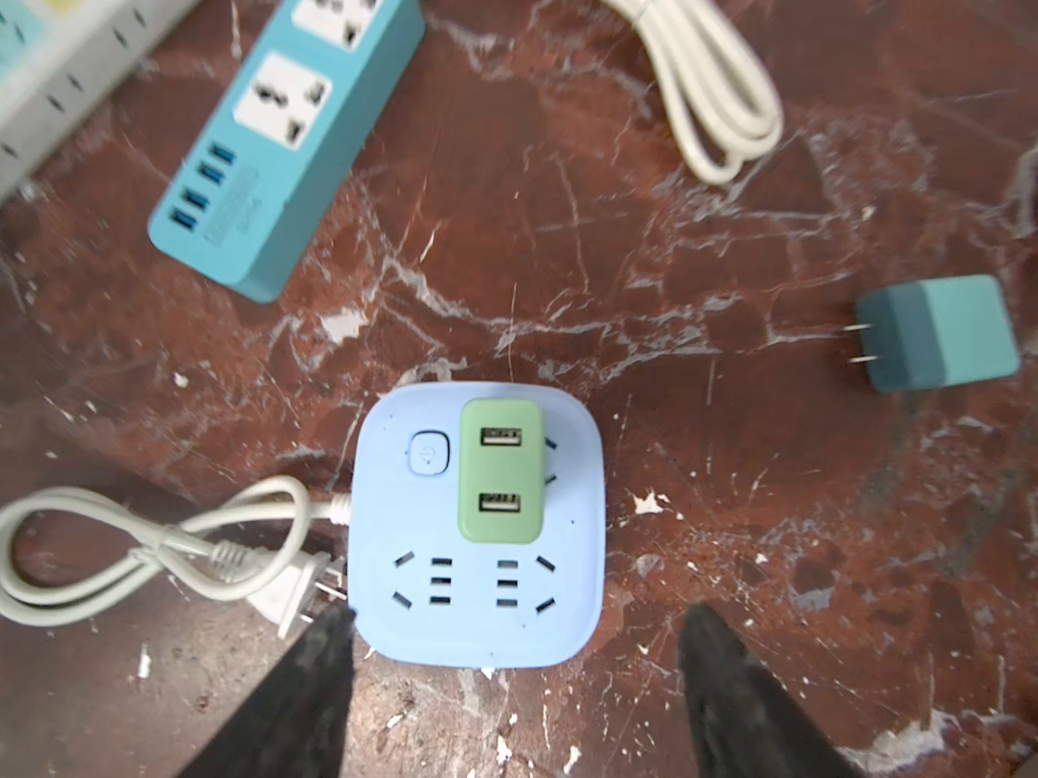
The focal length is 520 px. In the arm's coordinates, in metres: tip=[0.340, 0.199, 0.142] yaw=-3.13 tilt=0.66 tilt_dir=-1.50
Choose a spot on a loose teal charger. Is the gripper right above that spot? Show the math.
Loose teal charger: at (938, 333)
Where the gripper would land: (514, 558)
Error right in the image ≈ 0.170 m
Error up in the image ≈ 0.071 m
Image right, in the arm's axes = (cos(yaw), sin(yaw)) = (cos(-3.13), sin(-3.13)) = (-1.000, -0.012)
Image up, in the arm's axes = (-sin(yaw), cos(yaw)) = (0.012, -1.000)
Move = error right × image right + error up × image up = 0.170 × (-1.000, -0.012) + 0.071 × (0.012, -1.000) = (-0.169, -0.073) m
Goal = tip + move = (0.340, 0.199) + (-0.169, -0.073) = (0.171, 0.126) m
Distance to move = √((-0.169)² + (-0.073)²) = 0.184 m
Lined up (within 0.02 m)? 0.184 ≥ 0.02, so no
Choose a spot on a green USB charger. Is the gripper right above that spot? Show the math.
Green USB charger: at (501, 471)
Where the gripper would land: (514, 558)
Error right in the image ≈ -0.004 m
Error up in the image ≈ 0.023 m
Image right, in the arm's axes = (cos(yaw), sin(yaw)) = (cos(-3.13), sin(-3.13)) = (-1.000, -0.012)
Image up, in the arm's axes = (-sin(yaw), cos(yaw)) = (0.012, -1.000)
Move = error right × image right + error up × image up = -0.004 × (-1.000, -0.012) + 0.023 × (0.012, -1.000) = (0.004, -0.023) m
Goal = tip + move = (0.340, 0.199) + (0.004, -0.023) = (0.344, 0.176) m
Distance to move = √(0.004² + (-0.023)²) = 0.023 m
Lined up (within 0.02 m)? 0.023 ≥ 0.02, so no
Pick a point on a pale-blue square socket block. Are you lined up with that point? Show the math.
Pale-blue square socket block: at (479, 609)
Where the gripper would land: (514, 558)
Error right in the image ≈ -0.014 m
Error up in the image ≈ -0.026 m
Image right, in the arm's axes = (cos(yaw), sin(yaw)) = (cos(-3.13), sin(-3.13)) = (-1.000, -0.012)
Image up, in the arm's axes = (-sin(yaw), cos(yaw)) = (0.012, -1.000)
Move = error right × image right + error up × image up = -0.014 × (-1.000, -0.012) + (-0.026) × (0.012, -1.000) = (0.014, 0.026) m
Goal = tip + move = (0.340, 0.199) + (0.014, 0.026) = (0.354, 0.225) m
Distance to move = √(0.014² + 0.026²) = 0.030 m
Lined up (within 0.02 m)? 0.030 ≥ 0.02, so no
